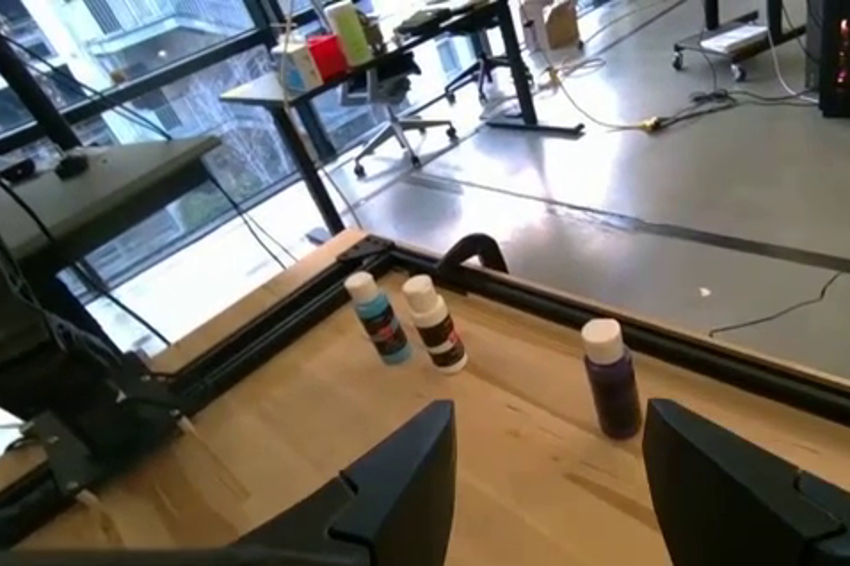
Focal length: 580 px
<question>If the white bottle @ <427, 303> tows the purple bottle @ <609, 363> behind it, which way is the pair heading in the image, right or left?
A: right
B: left</question>
<answer>B</answer>
<question>If the image were rotated by four quarter turns, would the purple bottle @ <609, 363> sit on the left or right?
A: right
B: left</question>
<answer>A</answer>
